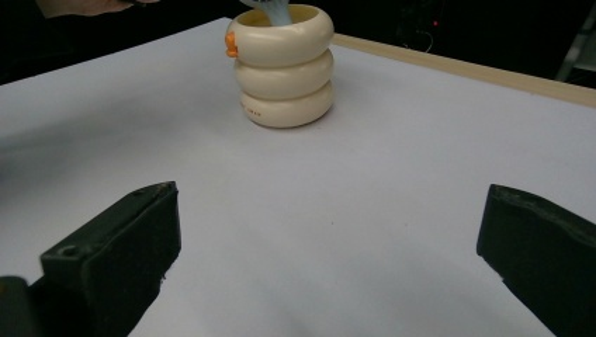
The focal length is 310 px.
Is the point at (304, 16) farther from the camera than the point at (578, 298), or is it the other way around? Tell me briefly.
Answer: Probably the point at (304, 16).
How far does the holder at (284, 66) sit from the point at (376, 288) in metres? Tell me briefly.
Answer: Roughly 0.196 m.
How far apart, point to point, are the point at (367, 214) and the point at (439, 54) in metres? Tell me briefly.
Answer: Roughly 1.633 m.
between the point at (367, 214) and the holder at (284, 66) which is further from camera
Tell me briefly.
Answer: The holder at (284, 66) is more distant.
